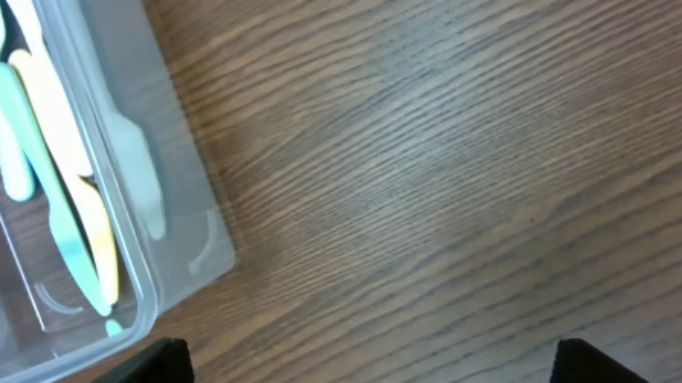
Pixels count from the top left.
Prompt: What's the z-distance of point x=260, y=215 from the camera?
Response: 11.8 inches

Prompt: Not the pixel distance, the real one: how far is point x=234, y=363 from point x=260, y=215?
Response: 3.8 inches

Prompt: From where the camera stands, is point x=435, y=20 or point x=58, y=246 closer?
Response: point x=435, y=20

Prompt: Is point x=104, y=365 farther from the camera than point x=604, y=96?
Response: yes

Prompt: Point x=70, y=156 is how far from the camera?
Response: 12.7 inches

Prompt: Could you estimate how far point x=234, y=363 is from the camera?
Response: 12.3 inches

